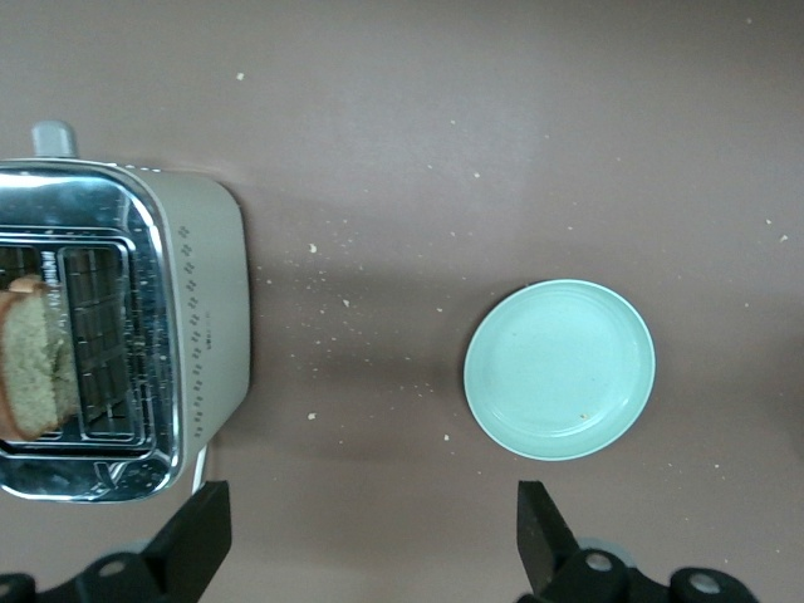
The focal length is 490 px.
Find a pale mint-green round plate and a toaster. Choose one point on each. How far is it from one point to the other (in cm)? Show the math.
Pale mint-green round plate: at (559, 369), depth ≈ 52.5 cm
Toaster: at (141, 245), depth ≈ 31.7 cm
Offset across the image ≈ 35.6 cm
Depth offset = 52.5 − 31.7 = 20.8 cm
Total distance = √(offset across the image² + depth offset²) = √(35.6² + 20.8²) = 41.2 cm
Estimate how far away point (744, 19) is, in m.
0.457
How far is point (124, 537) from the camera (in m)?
0.575
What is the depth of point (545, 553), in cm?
11.7
